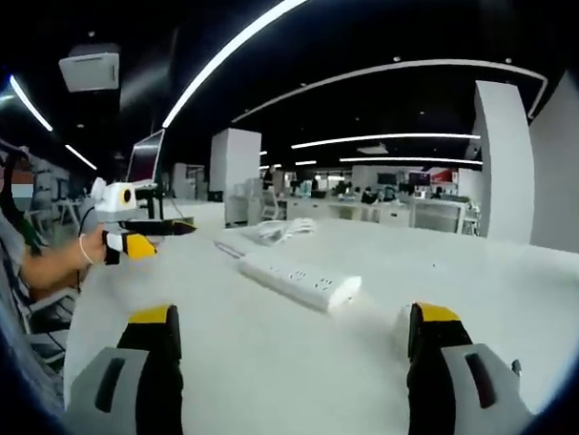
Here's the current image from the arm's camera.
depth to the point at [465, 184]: 3.94 m.
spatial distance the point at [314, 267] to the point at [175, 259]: 0.30 m.
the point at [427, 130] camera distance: 3.49 m.
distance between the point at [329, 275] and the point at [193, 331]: 0.19 m.
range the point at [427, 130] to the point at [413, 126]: 0.39 m.
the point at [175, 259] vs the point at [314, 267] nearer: The point at [314, 267].
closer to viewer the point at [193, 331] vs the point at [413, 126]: The point at [193, 331].
